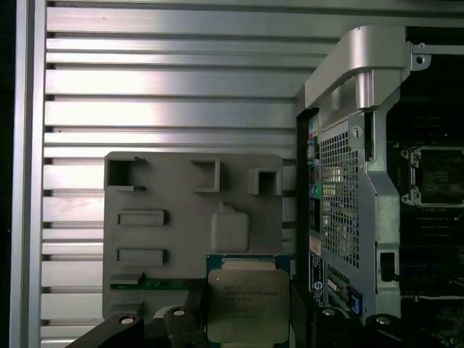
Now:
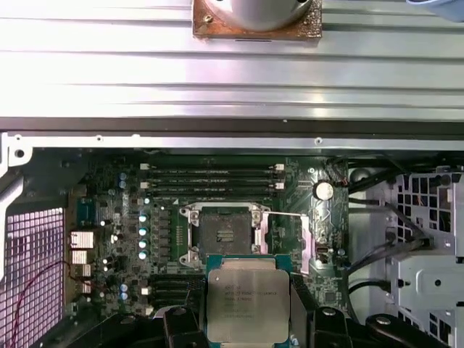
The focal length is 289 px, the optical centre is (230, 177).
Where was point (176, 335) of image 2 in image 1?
on the gripper
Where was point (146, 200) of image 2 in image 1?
hidden
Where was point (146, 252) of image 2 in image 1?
hidden
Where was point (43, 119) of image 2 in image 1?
[443, 29]
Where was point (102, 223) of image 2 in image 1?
hidden
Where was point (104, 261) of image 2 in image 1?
hidden
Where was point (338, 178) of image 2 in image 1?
out of view
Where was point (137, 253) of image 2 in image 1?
hidden
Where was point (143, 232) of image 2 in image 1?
hidden
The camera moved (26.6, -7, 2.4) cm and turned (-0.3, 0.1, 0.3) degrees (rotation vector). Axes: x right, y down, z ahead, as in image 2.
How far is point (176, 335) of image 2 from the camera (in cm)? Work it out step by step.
Same point in image 1: it moves with the camera, so can't triangulate
Depth ≈ 9.2 cm
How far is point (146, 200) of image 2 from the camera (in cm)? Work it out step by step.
Same point in image 1: hidden, so can't triangulate
Depth ≈ 31.8 cm
